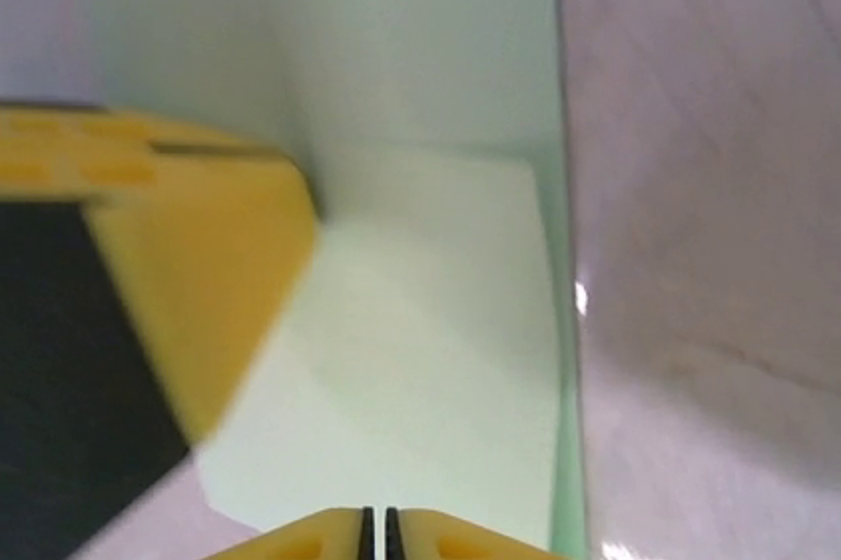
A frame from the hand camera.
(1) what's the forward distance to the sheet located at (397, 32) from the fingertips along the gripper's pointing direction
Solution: 1.5 inches forward.
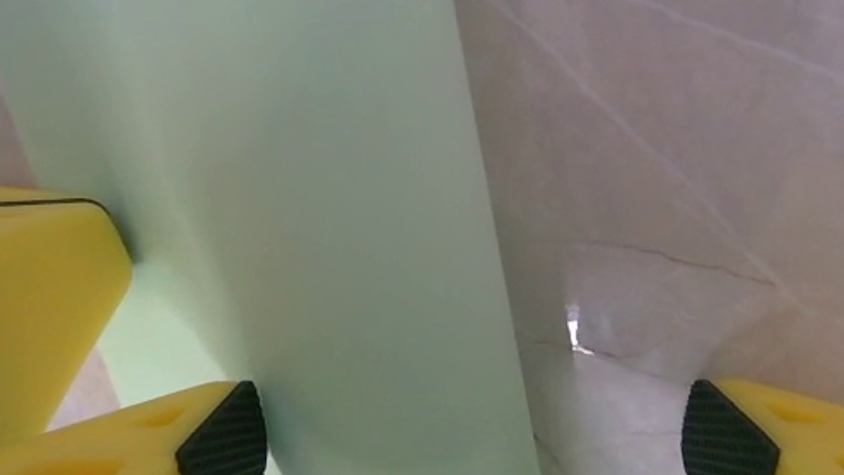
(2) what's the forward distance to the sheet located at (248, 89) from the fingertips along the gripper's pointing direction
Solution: 0.9 inches forward.
